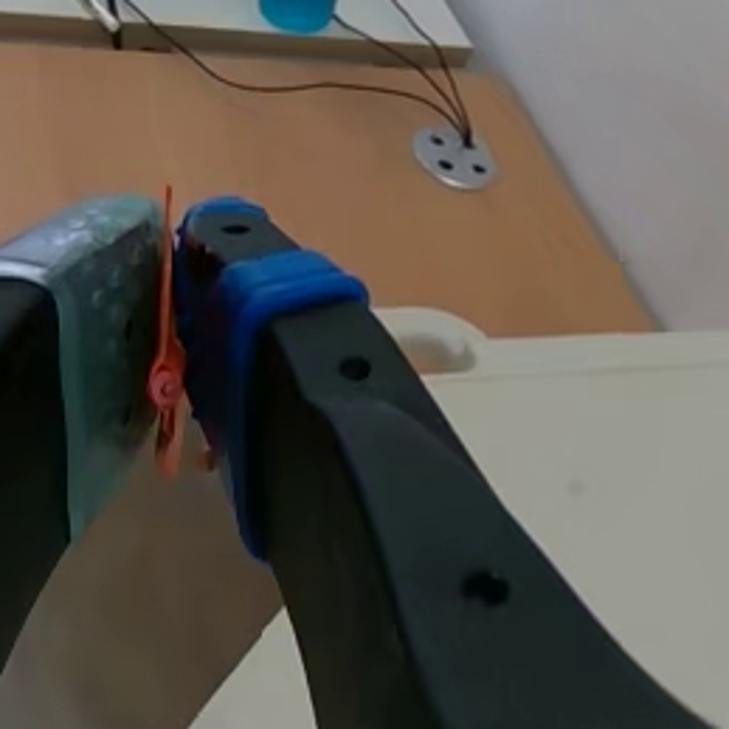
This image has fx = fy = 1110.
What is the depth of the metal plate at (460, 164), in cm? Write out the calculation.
True span ≈ 7.0 cm
Edges: (414, 147), (495, 171)
Span in the image = sqrt((495 - 414)^2 + (171 - 147)^2) = 84 px
Distance from the camera = focal length * true span / span in the image = 1110 * 7.0 / 84 = 92.5 cm
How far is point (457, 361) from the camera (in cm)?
45.4
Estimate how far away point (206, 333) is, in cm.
11.2
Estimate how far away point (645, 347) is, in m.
0.48
